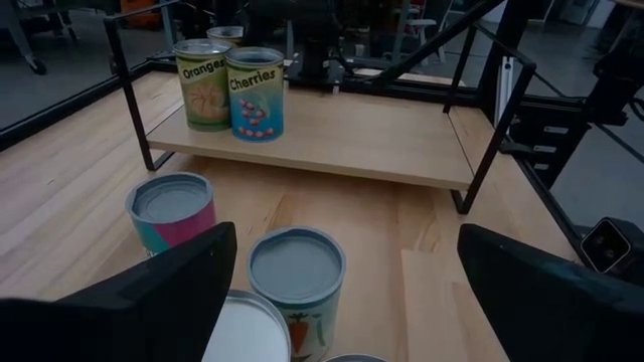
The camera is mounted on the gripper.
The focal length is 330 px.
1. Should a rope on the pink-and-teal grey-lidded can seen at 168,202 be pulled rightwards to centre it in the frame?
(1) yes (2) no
(1)
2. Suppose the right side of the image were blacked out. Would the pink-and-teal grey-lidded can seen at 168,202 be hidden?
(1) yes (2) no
(2)
